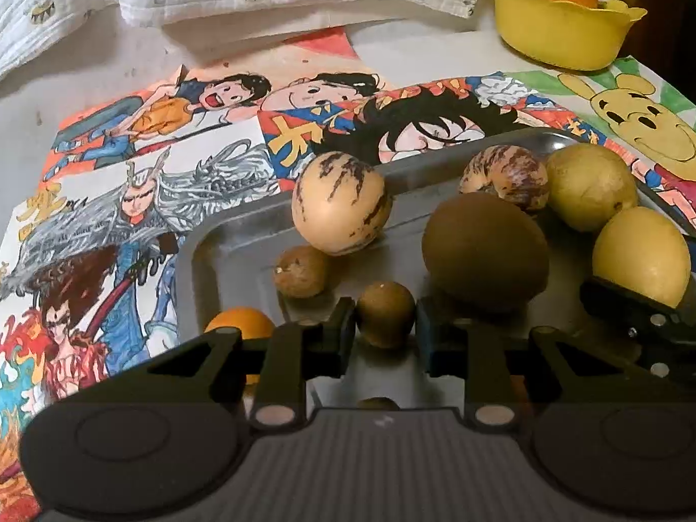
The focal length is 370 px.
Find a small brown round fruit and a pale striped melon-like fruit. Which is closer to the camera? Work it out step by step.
Small brown round fruit: pixel (385, 314), depth ≈ 15.4 cm
Pale striped melon-like fruit: pixel (339, 210), depth ≈ 17.9 cm
Depths: 15.4 < 17.9
Answer: small brown round fruit
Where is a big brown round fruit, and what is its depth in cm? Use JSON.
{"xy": [485, 250], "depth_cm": 15.6}
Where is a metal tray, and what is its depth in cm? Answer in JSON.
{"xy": [213, 249], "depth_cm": 20.2}
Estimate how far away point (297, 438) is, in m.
0.051
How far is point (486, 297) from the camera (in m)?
0.161
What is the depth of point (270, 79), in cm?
37.6
